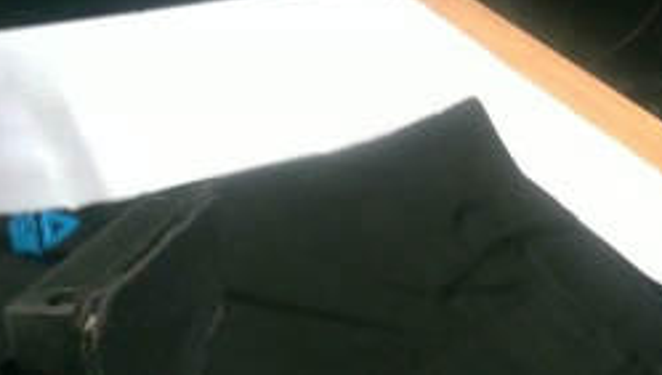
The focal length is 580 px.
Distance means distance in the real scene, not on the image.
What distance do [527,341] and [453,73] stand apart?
268mm

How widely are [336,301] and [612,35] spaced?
4.495 feet

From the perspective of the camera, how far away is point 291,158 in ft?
1.26

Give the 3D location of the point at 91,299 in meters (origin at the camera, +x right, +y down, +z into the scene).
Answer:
(-0.025, 0.012, 0.065)

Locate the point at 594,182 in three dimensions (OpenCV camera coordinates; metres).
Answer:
(0.183, -0.004, 0.381)

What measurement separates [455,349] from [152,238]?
220 mm

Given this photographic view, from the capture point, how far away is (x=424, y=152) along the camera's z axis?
36.8 cm

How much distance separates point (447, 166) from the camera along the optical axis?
0.36 meters

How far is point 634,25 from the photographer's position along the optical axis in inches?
52.23

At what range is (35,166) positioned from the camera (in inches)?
14.42

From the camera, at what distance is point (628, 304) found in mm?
282

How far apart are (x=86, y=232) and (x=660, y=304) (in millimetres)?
295

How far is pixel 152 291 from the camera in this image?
0.07 metres

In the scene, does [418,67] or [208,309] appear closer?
[208,309]

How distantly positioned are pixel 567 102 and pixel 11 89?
0.43 metres

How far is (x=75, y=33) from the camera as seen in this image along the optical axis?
18.97 inches

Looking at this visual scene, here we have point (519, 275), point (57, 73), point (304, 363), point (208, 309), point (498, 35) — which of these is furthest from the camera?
point (498, 35)

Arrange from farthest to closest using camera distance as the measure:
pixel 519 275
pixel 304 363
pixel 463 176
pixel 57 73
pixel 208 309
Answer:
pixel 57 73 → pixel 463 176 → pixel 519 275 → pixel 304 363 → pixel 208 309

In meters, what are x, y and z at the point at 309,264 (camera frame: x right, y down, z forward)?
(-0.010, 0.040, 0.307)

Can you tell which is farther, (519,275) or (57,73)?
(57,73)

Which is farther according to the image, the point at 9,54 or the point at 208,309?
the point at 9,54

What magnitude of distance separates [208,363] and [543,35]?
1475 mm

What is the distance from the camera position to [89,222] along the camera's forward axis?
313mm
